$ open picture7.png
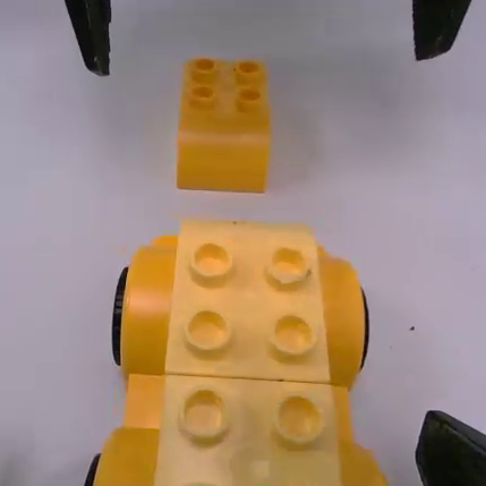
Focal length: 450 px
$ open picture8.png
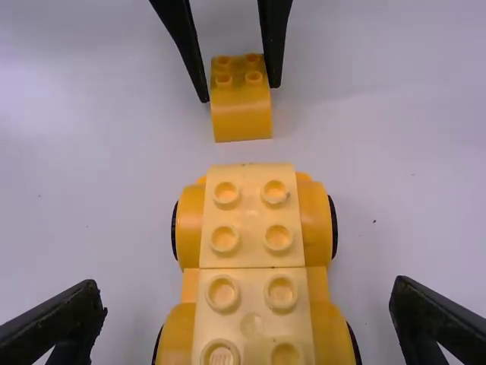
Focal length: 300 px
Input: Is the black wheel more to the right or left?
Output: right
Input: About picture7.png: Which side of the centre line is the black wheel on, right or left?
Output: left
